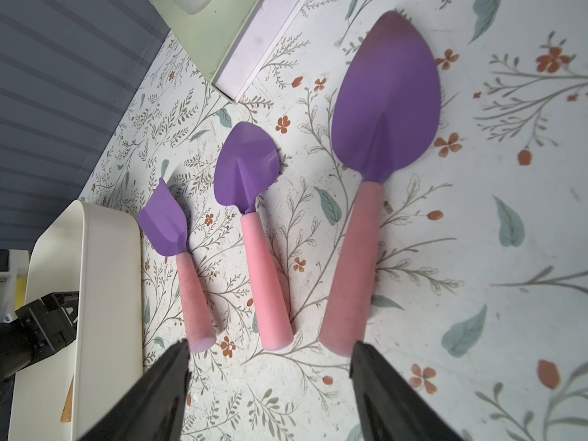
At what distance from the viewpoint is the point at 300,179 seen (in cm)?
21.9

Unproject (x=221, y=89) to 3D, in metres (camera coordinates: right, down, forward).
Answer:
(-0.078, -0.131, 0.257)

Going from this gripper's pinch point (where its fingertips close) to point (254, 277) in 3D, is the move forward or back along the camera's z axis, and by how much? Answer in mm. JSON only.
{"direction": "forward", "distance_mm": 104}

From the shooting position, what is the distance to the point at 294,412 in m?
0.194

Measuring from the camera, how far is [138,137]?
0.406 m

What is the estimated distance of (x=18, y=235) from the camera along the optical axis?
0.592 m

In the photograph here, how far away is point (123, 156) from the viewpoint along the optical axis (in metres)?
0.429

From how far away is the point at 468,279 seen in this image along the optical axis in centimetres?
15.0

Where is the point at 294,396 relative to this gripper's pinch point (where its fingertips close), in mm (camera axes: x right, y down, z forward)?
(8, 79, 100)

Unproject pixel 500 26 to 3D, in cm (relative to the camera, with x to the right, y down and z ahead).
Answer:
(12.3, -10.8, 15.7)

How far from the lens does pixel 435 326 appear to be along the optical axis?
0.156m

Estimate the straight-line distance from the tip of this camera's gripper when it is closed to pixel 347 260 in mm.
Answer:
79

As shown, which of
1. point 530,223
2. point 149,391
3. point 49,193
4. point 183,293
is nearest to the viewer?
point 149,391

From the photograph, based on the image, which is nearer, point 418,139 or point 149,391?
point 149,391

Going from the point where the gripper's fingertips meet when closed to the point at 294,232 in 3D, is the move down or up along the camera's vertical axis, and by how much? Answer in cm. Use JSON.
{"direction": "up", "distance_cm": 4.0}

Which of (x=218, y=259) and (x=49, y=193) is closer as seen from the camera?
(x=218, y=259)

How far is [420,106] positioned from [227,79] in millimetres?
188

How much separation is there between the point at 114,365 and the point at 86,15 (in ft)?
1.620

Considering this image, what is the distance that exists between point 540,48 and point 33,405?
0.676m

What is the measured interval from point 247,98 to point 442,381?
0.917 ft

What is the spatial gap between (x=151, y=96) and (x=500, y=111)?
459 millimetres

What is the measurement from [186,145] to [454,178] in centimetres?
30.1

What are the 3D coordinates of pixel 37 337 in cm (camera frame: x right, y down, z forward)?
(-31.4, 13.4, 27.7)

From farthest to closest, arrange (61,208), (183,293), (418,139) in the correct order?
1. (61,208)
2. (183,293)
3. (418,139)

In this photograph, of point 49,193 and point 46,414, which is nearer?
point 46,414

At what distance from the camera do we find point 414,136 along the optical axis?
0.172 m

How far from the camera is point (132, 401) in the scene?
0.059 meters
